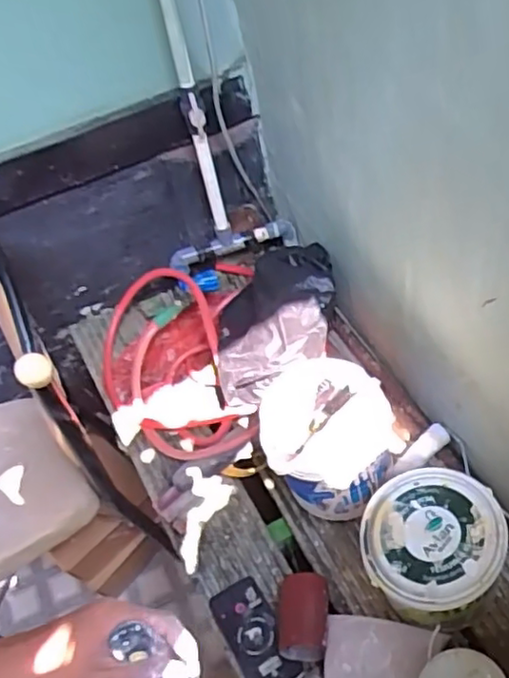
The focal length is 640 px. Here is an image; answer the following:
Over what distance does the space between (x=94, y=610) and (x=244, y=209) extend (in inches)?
38.52

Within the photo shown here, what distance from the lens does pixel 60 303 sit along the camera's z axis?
4.282 ft

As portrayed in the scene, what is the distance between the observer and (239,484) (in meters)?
1.08

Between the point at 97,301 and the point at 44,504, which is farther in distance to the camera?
the point at 97,301

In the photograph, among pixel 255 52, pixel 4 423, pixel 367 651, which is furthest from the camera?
pixel 4 423

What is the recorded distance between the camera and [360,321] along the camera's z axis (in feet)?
3.79

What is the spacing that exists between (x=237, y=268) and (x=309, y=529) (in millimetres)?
587

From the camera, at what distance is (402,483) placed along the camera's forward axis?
2.679ft

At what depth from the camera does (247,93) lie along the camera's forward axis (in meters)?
1.16

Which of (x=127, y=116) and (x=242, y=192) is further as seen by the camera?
(x=242, y=192)

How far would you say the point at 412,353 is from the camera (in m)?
1.03

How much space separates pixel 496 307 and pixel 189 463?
0.57 m

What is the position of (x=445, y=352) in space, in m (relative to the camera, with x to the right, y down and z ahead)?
(0.275, 0.022, 0.898)

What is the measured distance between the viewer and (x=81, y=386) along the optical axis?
57.93 inches

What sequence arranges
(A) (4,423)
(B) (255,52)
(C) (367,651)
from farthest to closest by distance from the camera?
(A) (4,423) → (B) (255,52) → (C) (367,651)

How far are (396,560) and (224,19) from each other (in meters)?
0.87

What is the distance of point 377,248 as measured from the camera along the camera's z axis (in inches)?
38.45

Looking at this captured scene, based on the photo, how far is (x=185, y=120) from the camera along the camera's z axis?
1.09 meters

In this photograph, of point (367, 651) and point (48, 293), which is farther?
point (48, 293)

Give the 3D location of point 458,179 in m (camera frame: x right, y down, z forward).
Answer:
(0.237, -0.180, 0.747)

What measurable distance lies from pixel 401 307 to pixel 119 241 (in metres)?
0.57

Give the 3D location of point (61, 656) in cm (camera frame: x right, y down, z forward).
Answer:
(-13.1, 21.9, 43.5)

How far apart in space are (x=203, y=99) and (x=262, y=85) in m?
0.12
